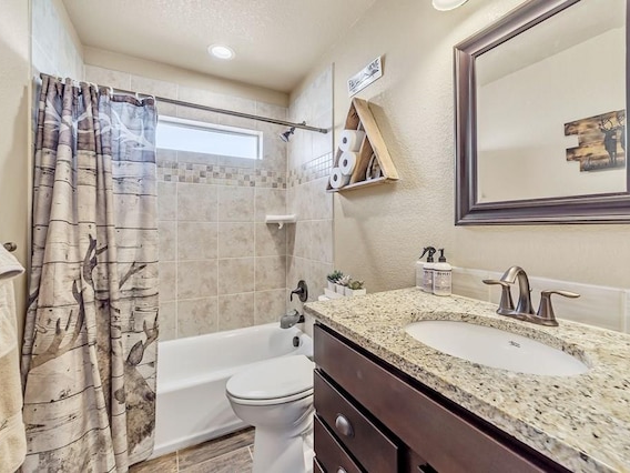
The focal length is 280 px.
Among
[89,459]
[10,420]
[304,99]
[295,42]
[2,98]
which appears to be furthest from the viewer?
[304,99]

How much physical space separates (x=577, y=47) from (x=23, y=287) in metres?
2.11

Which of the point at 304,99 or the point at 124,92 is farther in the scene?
the point at 304,99

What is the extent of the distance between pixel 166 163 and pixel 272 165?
80 centimetres

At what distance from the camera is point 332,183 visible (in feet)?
5.43

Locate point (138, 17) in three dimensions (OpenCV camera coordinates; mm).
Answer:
(-997, -1238, 1632)

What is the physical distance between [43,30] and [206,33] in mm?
776

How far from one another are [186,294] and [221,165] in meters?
1.03

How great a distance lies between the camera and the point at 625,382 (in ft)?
1.52

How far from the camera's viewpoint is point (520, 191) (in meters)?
0.88

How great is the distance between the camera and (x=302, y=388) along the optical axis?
1366 mm

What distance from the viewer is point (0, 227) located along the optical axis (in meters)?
1.04

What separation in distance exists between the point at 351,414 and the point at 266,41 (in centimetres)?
205

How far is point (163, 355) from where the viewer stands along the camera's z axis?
200 centimetres

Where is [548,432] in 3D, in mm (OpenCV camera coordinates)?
(292, 245, 350)

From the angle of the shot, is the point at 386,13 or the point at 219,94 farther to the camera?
the point at 219,94

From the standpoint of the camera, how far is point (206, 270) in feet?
7.36

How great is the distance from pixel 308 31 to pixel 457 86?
112cm

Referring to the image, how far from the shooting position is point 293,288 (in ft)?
7.95

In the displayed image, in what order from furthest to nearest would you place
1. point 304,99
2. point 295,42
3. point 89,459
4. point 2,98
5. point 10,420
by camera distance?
point 304,99 → point 295,42 → point 89,459 → point 2,98 → point 10,420

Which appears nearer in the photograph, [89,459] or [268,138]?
[89,459]

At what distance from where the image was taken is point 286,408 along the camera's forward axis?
1.31 metres

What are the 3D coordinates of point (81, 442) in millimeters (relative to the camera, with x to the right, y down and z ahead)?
(-1016, 898, 1265)
